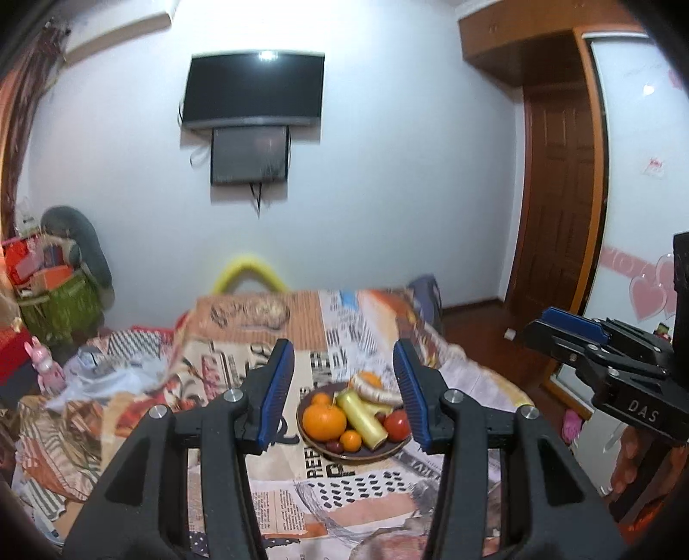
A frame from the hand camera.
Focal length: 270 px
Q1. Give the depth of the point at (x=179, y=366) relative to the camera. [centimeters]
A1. 42 cm.

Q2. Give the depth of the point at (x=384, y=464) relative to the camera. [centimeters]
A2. 32 cm.

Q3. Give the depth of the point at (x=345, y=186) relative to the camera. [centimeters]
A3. 142 cm.

